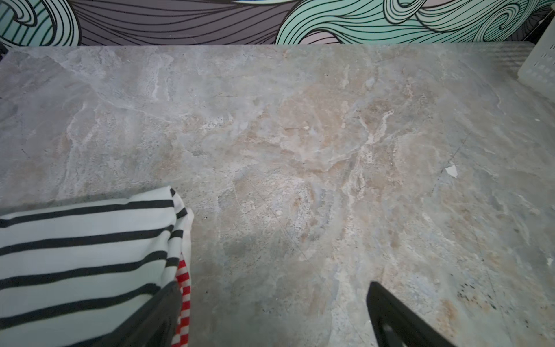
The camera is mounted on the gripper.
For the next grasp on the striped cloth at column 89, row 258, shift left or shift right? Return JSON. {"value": "left"}
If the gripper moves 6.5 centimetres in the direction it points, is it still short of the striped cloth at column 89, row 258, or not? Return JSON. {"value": false}
